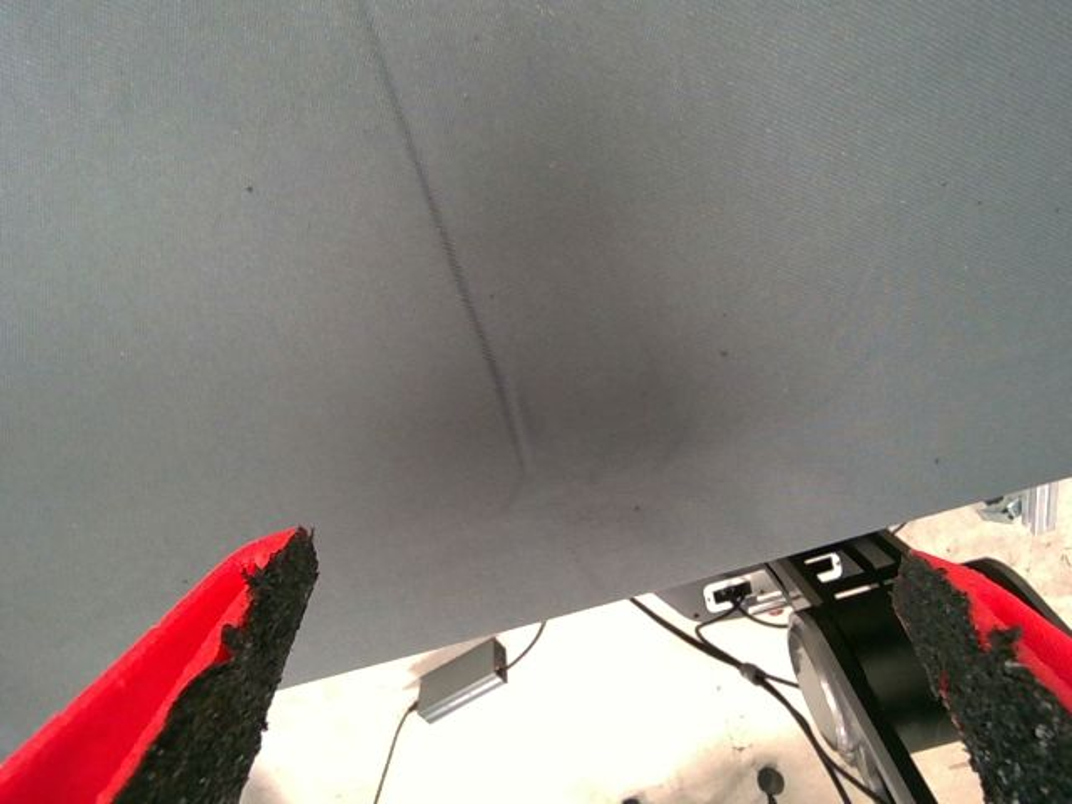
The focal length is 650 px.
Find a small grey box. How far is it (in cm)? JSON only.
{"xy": [444, 694], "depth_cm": 142.8}
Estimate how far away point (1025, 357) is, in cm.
21.6
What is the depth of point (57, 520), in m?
0.21
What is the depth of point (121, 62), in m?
0.15
